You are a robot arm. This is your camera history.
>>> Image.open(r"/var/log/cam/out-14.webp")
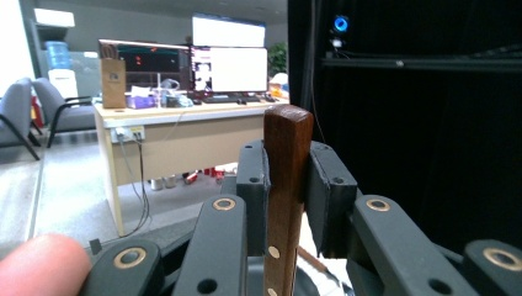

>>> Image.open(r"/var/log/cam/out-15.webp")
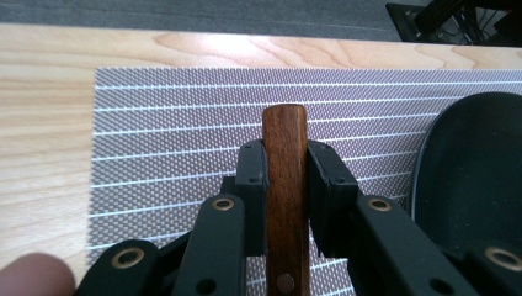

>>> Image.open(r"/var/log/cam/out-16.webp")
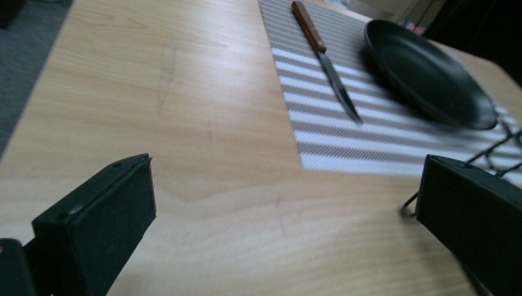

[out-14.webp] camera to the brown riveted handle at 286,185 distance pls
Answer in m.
0.10
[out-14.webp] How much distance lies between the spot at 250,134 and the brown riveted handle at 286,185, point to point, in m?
1.96
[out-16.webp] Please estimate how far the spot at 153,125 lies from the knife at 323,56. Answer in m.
0.22
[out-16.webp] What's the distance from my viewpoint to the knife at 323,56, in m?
0.32
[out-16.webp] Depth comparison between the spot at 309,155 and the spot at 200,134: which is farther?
spot at 309,155
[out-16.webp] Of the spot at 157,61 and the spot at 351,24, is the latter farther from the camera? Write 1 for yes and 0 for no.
1
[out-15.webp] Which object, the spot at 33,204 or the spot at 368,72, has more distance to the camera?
spot at 368,72
